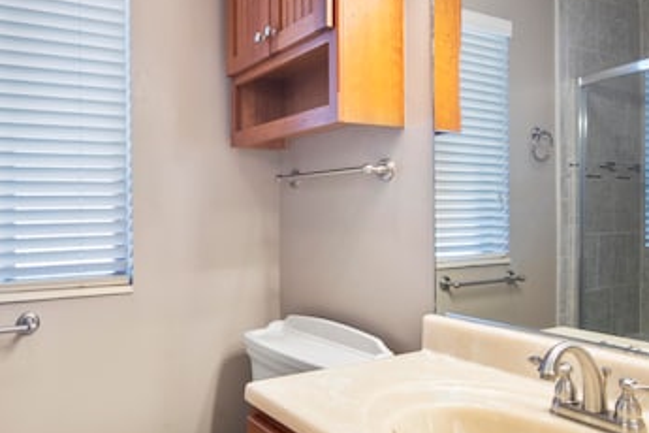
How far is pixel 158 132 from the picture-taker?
167 cm

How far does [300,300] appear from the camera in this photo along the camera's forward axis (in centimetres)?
184

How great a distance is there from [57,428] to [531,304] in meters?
1.41

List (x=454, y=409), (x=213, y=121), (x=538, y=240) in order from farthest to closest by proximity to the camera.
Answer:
(x=213, y=121) > (x=538, y=240) > (x=454, y=409)

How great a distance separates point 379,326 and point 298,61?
0.85 m

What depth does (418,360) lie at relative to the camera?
1.24 m

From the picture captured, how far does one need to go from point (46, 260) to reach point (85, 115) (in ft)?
1.62

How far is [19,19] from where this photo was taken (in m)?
1.43

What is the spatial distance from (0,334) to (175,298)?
1.88ft

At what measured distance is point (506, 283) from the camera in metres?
1.27

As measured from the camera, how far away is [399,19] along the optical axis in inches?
56.9

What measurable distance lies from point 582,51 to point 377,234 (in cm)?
68

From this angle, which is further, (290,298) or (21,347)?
(290,298)

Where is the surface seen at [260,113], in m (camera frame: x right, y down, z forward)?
(-0.25, -0.38, 1.85)

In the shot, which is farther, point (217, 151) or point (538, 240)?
point (217, 151)

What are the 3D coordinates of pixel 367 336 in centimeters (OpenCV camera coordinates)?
(11, 35, 148)

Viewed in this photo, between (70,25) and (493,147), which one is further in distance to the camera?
(70,25)

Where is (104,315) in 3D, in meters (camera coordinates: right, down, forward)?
(-0.74, 0.33, 1.54)

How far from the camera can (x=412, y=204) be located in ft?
4.75

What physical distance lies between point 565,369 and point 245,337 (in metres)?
1.01

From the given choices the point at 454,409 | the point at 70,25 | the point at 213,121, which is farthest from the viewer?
the point at 213,121

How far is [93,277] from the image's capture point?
1542 mm

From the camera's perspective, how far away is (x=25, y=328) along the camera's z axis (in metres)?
1.36
